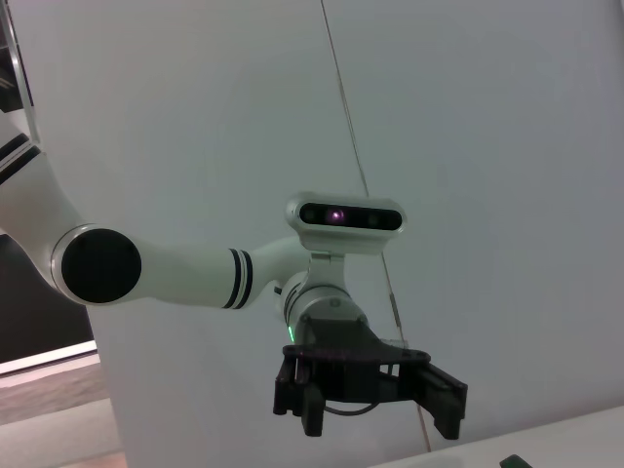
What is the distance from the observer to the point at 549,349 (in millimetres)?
811

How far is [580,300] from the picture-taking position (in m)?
0.81

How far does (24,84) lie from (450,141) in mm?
563

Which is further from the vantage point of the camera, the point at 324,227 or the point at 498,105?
the point at 498,105

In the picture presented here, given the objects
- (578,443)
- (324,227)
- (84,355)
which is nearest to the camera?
(324,227)

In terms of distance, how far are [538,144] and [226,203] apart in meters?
0.43

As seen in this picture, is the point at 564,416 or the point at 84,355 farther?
the point at 84,355

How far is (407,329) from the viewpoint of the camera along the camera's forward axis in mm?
801

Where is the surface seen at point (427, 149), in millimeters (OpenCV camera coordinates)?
(147, -116, 795)

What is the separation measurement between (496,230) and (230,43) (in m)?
0.43

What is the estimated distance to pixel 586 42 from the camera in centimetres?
81.2

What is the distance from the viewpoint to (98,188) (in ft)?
2.56

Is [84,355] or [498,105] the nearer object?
[498,105]

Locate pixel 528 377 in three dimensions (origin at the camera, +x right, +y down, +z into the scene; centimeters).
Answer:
(28.7, 19.4, 81.2)

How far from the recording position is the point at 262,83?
2.557 feet

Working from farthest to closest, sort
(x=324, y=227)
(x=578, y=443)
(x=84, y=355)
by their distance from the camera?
(x=84, y=355) > (x=578, y=443) > (x=324, y=227)

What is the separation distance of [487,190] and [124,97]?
49.6 cm

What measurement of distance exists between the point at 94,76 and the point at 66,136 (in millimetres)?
85

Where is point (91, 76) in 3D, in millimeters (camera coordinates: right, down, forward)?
(-295, -207, 772)

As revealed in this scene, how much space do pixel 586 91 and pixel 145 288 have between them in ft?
2.15

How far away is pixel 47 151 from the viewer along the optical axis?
2.540 ft

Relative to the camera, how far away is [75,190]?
779 mm

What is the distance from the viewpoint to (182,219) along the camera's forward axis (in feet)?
2.57
